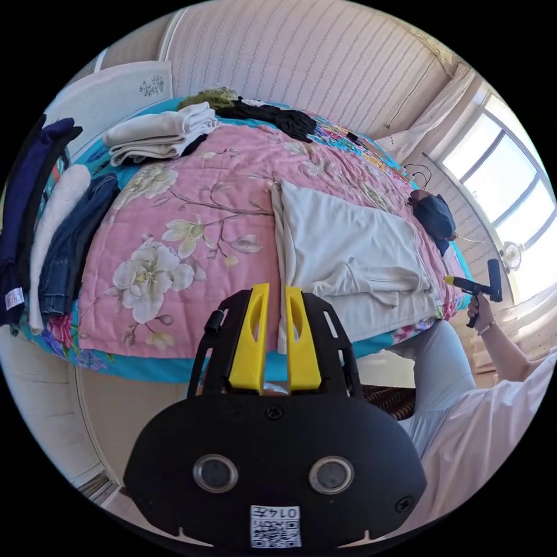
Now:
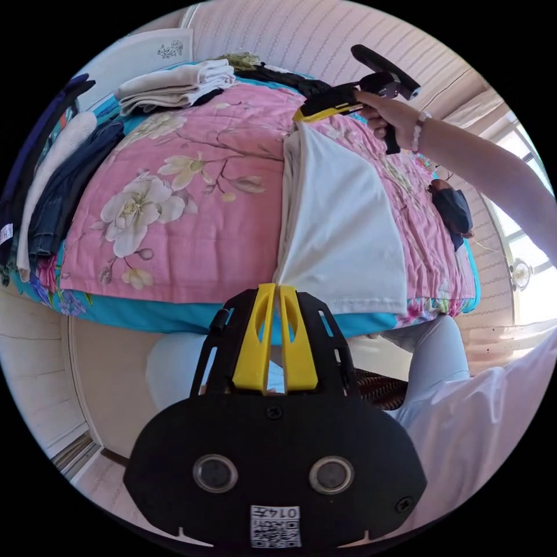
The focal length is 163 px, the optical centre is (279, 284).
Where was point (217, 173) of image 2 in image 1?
[217, 237]
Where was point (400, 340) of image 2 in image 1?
[402, 350]
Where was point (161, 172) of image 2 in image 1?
[165, 238]
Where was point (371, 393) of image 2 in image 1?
[380, 406]
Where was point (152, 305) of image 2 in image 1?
[176, 361]
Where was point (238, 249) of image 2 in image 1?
hidden
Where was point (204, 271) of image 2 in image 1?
hidden
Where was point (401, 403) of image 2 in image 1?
[410, 410]
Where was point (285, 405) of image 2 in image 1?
on the gripper
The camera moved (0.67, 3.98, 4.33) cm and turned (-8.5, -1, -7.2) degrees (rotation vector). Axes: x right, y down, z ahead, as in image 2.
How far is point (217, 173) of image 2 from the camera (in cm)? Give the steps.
Same point in image 1: (217, 237)
Lens distortion: too large to triangulate
Estimated depth ≈ 21.4 cm
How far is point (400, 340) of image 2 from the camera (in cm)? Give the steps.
Same point in image 1: (402, 350)
Lens distortion: too large to triangulate
Estimated depth ≈ 61.7 cm
